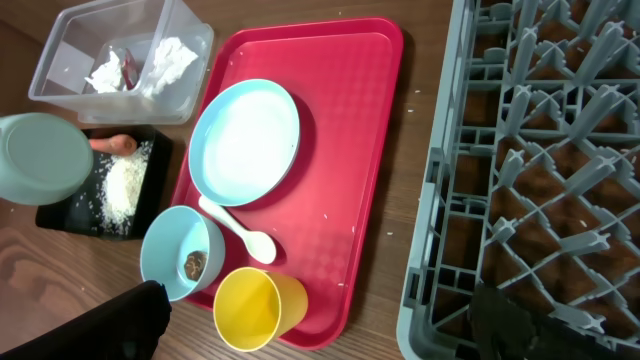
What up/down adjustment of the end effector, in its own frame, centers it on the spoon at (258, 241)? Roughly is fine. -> 0.17 m down
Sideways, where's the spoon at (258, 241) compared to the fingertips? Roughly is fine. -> 0.07 m left
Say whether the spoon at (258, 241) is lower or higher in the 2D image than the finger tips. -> higher
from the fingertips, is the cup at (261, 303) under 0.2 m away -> no
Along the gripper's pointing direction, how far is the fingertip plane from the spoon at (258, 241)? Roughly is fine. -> 0.26 m
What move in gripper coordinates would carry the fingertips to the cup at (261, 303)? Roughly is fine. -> 0.06 m left / 0.20 m down / 0.20 m forward
